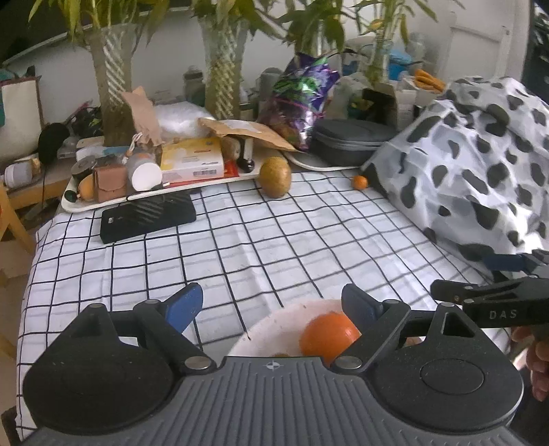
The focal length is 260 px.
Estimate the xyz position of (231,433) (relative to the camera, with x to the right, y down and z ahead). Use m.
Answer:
(-0.008, 0.040, 0.037)

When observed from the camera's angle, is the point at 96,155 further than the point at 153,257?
Yes

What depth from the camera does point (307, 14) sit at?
0.41 metres

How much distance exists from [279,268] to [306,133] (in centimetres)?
29.9

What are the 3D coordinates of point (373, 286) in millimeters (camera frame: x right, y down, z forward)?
(122, 71, 286)

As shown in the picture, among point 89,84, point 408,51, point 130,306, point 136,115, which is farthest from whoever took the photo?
point 408,51

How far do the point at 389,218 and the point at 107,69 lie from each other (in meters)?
0.59

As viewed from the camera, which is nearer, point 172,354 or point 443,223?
point 172,354

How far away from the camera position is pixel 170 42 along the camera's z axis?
710 millimetres

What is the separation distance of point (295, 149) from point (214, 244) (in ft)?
0.88

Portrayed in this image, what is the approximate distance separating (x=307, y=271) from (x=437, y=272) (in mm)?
198

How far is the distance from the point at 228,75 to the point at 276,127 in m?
0.15

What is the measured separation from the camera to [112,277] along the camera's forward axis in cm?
26.0

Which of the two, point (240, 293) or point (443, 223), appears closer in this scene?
point (240, 293)

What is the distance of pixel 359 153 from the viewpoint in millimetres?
453

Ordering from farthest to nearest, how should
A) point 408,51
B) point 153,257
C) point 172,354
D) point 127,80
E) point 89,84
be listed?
1. point 408,51
2. point 89,84
3. point 127,80
4. point 153,257
5. point 172,354

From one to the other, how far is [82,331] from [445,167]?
21.12 inches

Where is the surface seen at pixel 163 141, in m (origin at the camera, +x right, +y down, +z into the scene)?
(-0.202, -0.161, 0.425)

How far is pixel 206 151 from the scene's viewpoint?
42.9 cm

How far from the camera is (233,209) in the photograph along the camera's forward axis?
37.4 centimetres

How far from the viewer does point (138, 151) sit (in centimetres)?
37.1

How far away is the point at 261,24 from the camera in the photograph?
34.1 centimetres

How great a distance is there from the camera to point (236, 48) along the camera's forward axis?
405 millimetres
